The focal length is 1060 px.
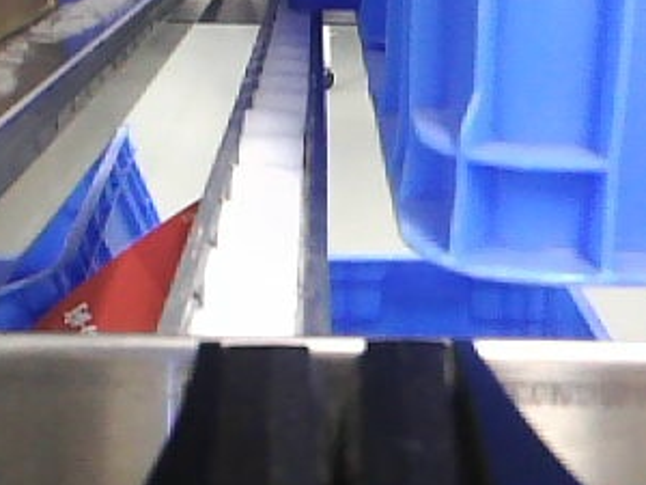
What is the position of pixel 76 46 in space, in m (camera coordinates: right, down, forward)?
(-0.103, -0.082, 0.439)

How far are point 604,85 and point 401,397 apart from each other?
0.14 metres

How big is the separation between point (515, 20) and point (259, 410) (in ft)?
0.47

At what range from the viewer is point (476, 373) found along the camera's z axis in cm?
10.5

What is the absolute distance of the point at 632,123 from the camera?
0.738 ft

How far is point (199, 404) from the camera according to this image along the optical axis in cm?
10.0

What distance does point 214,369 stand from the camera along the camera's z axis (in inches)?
4.13

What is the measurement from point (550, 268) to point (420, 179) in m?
0.04

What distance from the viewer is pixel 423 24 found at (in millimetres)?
251

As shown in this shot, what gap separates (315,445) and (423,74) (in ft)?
0.56

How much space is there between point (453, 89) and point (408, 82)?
0.02 meters

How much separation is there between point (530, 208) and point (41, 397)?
0.12 m

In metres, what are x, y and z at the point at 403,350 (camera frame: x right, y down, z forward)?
(0.008, 0.011, 0.109)

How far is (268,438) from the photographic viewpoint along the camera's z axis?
94 mm

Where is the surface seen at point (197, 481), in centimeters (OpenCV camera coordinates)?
(-1.0, 1.9, 8.9)

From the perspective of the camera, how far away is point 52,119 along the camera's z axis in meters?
0.39

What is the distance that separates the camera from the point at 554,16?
21.8cm

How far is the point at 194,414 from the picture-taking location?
9.8 centimetres
